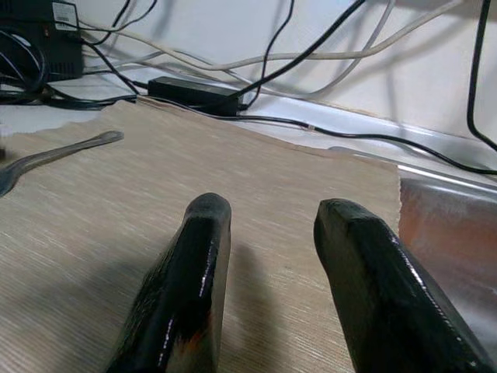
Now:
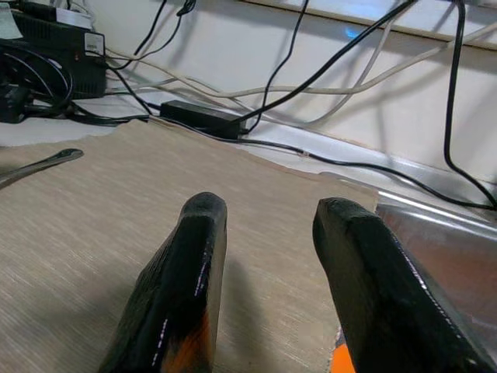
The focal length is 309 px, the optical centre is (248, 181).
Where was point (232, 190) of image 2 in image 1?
[241, 176]
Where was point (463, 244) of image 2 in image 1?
[487, 215]
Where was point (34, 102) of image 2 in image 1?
[2, 87]
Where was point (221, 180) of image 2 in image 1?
[227, 164]
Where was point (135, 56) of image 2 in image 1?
[114, 27]
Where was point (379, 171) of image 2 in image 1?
[391, 142]
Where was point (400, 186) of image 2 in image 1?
[415, 158]
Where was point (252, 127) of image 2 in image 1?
[251, 102]
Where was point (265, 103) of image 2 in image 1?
[265, 74]
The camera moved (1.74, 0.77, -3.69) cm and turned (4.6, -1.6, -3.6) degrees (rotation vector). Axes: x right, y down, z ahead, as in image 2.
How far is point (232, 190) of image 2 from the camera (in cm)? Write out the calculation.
Same point in image 1: (241, 176)
Lens distortion: small
Corrected for the turn = (241, 176) rotated by (-4.6, 1.6, 3.6) degrees = (249, 201)
Parallax in x = 249 - 232 = 17 px
Pixels from centre = 249 - 248 = 1 px
Depth = (focal length * move right - pixels from centre * move ahead) / parallax = (309 * 1.74 - 1 * (-3.69)) / 17 = (537.66 - (-3.69)) / 17 = 541.35 / 17 = 31.8 cm
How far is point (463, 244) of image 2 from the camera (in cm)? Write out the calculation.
Same point in image 1: (487, 215)
Lens distortion: small
Corrected for the turn = (487, 215) rotated by (-4.6, 1.6, 3.6) degrees = (501, 257)
Parallax in x = 501 - 463 = 38 px
Pixels from centre = 501 - 248 = 253 px
Depth = (focal length * move right - pixels from centre * move ahead) / parallax = (309 * 1.74 - 253 * (-3.69)) / 38 = (537.66 - (-933.57)) / 38 = 1471.23 / 38 = 38.7 cm
